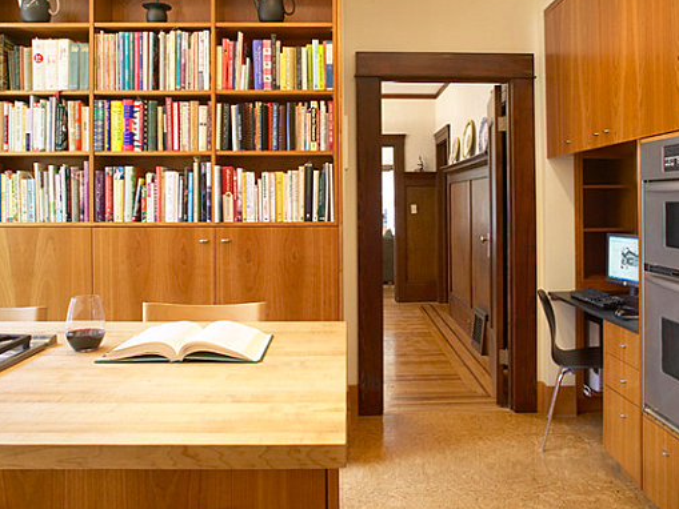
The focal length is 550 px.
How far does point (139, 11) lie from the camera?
313 centimetres

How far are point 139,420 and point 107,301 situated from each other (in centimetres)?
215

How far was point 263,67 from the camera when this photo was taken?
290 centimetres

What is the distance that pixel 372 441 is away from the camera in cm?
312

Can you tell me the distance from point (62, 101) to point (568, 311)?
317cm

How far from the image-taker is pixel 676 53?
6.77ft

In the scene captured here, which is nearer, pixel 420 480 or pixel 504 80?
pixel 420 480

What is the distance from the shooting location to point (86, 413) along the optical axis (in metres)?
0.95

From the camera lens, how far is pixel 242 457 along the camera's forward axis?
827 mm

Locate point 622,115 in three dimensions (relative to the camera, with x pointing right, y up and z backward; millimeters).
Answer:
(1258, 621, -2483)

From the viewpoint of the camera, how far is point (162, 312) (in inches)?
79.7

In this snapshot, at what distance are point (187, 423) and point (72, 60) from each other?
8.56 feet

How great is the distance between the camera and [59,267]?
2871 mm

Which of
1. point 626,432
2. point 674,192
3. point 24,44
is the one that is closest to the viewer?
point 674,192

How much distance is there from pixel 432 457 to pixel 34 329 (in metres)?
2.07

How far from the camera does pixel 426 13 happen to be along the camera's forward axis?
3478 mm

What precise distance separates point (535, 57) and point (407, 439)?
2456mm

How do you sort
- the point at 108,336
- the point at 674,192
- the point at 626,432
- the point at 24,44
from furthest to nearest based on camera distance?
the point at 24,44
the point at 626,432
the point at 674,192
the point at 108,336

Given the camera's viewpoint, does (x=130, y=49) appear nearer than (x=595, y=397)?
Yes

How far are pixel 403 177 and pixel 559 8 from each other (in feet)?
14.9

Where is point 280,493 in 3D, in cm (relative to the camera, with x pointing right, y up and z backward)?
(-10, -40, -93)

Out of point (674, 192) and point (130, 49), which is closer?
point (674, 192)

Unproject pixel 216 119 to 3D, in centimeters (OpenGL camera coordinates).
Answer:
(-64, 71, -286)
